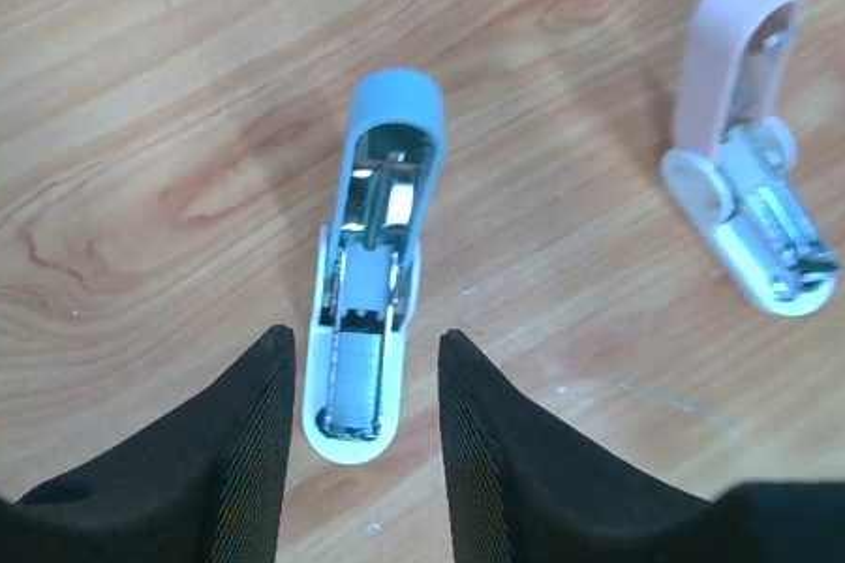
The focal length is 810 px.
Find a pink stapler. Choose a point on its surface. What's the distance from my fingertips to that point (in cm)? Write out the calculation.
Where the fingertips would meet: pixel (363, 346), depth ≈ 14.9 cm
Pink stapler: pixel (731, 156), depth ≈ 23.5 cm
Ahead = object depth − fingertip depth = 23.5 − 14.9 = 8.6 cm
Right of the fingertips ≈ 10.7 cm
Down from the fingertips ≈ -4.4 cm
Distance = √(ahead² + right² + down²) = √(8.6² + 10.7² + (-4.4)²) = 14.4 cm
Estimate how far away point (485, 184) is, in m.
0.25
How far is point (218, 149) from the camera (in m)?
0.24
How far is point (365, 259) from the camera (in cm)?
22.0
